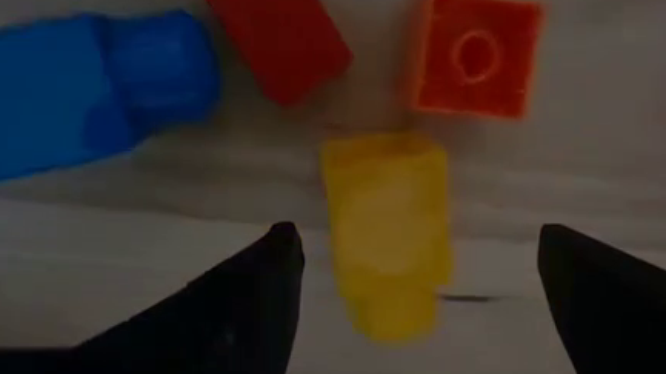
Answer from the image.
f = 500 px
**A lid slides in horizontally and hides the yellow block at (385,231) only after hiding the blue block at (60,86). From which side of the image does it enter: left or right?**
Left.

**Claim one: the yellow block at (385,231) sits left of the blue block at (60,86). Claim two: the yellow block at (385,231) sits right of the blue block at (60,86). Which claim is false, the first claim or the second claim?**
The first claim.

